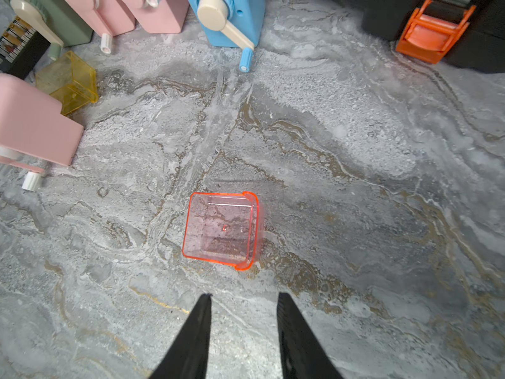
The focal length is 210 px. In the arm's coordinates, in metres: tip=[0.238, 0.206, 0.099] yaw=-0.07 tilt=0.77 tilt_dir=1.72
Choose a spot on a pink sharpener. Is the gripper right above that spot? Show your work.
Pink sharpener: pixel (12, 123)
Spot straight below the gripper: (269, 281)
Gap right in the image ≈ -0.227 m
Gap up in the image ≈ 0.127 m
Image right, in the arm's axes = (cos(yaw), sin(yaw)) = (cos(-0.07), sin(-0.07)) = (0.998, -0.070)
Image up, in the arm's axes = (-sin(yaw), cos(yaw)) = (0.070, 0.998)
Move = gap right * image right + gap up * image up = -0.227 * (0.998, -0.070) + 0.127 * (0.070, 0.998) = (-0.218, 0.143) m
New position = tip + move = (0.238, 0.206) + (-0.218, 0.143) = (0.020, 0.349) m
Length of the move = sqrt((-0.218)^2 + 0.143^2) = 0.261 m
Lined up (within 0.02 m)? 0.261 >= 0.02, so no
